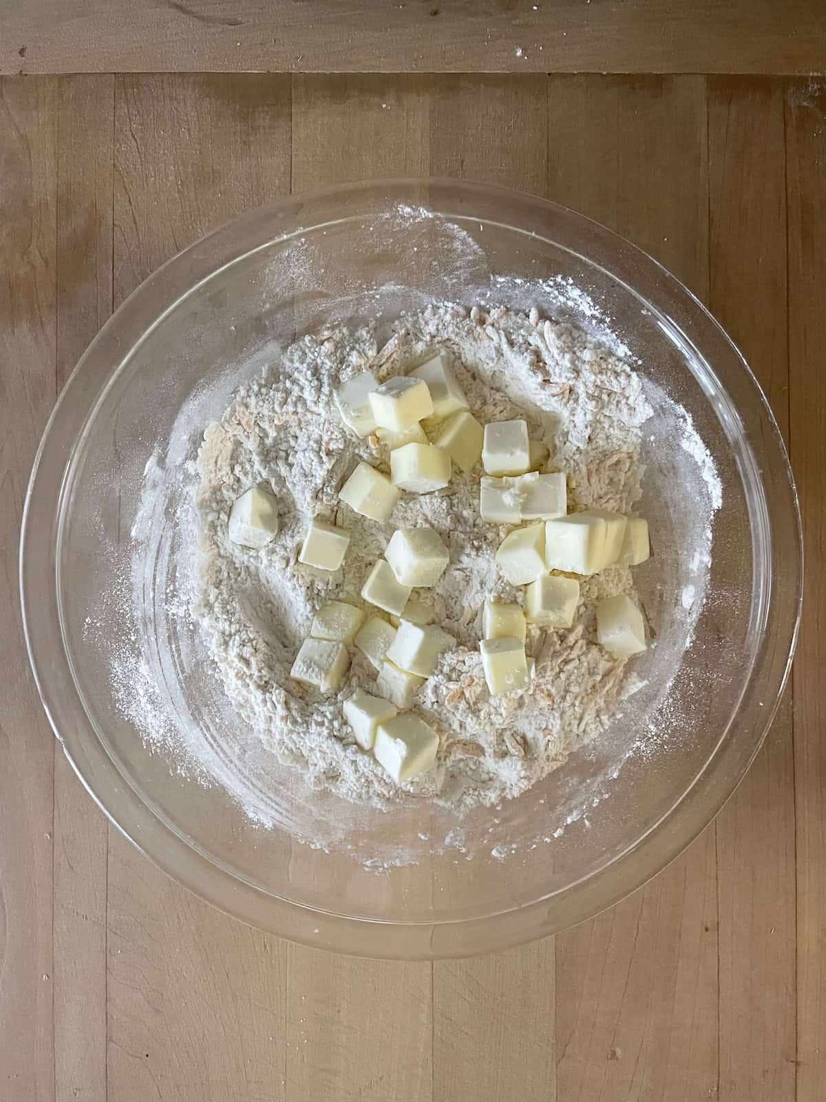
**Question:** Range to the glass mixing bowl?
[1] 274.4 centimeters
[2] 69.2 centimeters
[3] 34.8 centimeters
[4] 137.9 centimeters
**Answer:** [3] 34.8 centimeters

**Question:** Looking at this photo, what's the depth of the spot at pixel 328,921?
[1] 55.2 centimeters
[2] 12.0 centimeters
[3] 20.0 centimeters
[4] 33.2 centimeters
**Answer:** [4] 33.2 centimeters

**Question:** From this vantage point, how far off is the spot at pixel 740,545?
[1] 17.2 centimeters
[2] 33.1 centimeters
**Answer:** [2] 33.1 centimeters

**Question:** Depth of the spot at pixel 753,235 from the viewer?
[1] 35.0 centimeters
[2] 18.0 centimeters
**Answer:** [1] 35.0 centimeters

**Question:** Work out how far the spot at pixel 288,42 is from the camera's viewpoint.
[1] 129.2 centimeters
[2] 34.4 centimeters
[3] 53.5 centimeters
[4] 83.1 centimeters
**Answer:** [2] 34.4 centimeters

